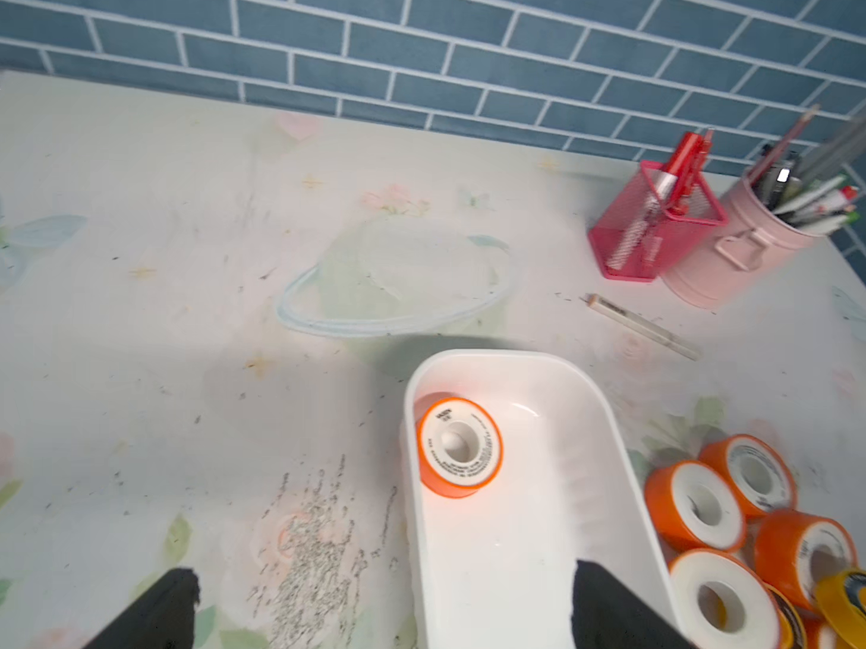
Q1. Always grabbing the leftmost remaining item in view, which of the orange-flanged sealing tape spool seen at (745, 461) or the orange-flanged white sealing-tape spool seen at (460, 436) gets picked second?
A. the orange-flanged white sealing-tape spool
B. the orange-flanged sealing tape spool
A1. B.

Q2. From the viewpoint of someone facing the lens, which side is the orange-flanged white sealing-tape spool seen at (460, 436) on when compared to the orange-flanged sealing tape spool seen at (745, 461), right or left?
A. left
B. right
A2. B.

